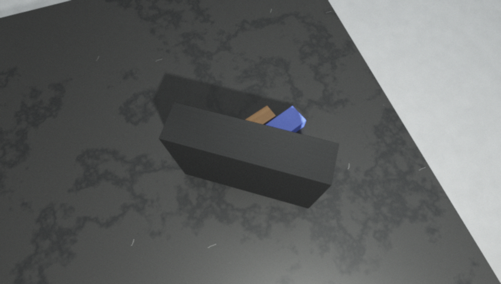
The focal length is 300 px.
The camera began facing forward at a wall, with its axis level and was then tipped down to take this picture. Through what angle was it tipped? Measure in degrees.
68
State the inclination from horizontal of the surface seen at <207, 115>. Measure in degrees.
0
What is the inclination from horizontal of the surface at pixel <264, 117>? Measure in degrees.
0
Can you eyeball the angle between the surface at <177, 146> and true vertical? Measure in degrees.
1
